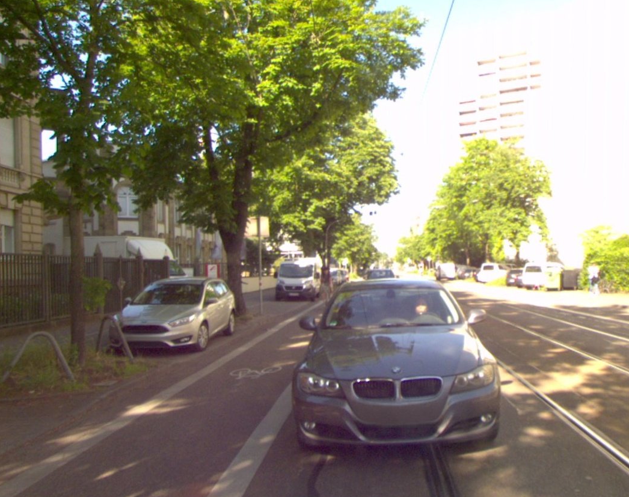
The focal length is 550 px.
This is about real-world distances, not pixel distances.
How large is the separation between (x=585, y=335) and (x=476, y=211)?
3607cm

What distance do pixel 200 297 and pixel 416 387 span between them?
875 centimetres

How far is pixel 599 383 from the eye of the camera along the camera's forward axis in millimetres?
6905

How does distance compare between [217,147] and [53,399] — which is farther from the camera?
[217,147]

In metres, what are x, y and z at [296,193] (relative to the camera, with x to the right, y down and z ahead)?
(-0.67, -3.25, 33.48)

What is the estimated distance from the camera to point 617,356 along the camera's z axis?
8903 millimetres

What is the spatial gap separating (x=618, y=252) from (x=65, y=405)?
24914mm

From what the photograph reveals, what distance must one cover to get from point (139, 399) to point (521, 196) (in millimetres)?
40492

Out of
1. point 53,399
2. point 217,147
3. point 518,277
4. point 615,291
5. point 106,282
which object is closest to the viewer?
point 53,399

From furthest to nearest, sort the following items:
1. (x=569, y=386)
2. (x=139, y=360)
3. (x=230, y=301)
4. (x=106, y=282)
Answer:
1. (x=106, y=282)
2. (x=230, y=301)
3. (x=139, y=360)
4. (x=569, y=386)

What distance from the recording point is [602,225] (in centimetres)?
3891

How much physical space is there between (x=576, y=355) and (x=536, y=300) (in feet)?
54.8

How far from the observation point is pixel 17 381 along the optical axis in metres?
8.21

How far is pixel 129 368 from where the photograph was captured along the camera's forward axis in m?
9.21

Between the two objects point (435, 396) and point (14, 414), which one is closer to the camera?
point (435, 396)

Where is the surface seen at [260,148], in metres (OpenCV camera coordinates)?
(-1.34, -2.86, 16.26)

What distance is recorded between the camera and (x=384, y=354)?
4.74 meters

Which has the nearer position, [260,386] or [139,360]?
[260,386]

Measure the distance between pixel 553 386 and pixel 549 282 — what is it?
85.4 feet

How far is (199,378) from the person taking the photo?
9398mm

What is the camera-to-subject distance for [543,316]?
643 inches

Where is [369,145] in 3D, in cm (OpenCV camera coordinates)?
(466, -767, 4138)

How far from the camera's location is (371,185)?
1988 inches
